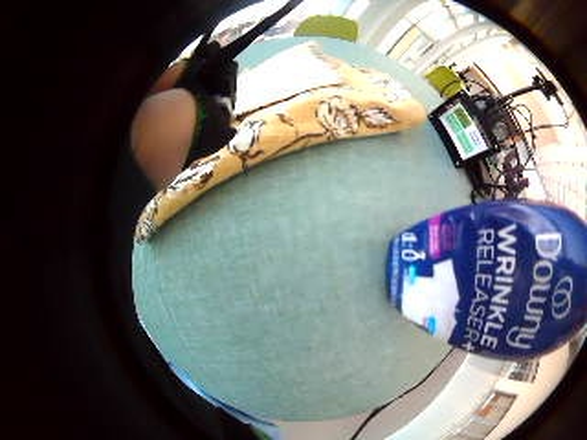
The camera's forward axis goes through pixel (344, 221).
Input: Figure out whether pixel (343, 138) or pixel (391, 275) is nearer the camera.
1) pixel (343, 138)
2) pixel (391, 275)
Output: 2
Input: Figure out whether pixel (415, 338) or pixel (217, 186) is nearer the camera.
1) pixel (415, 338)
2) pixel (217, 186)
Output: 2
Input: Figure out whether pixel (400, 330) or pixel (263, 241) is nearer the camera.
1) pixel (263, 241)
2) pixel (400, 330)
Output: 1
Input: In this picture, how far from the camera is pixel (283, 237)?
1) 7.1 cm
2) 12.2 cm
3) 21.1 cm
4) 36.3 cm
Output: 2
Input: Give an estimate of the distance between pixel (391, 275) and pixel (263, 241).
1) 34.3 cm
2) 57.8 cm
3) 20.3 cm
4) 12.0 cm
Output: 4
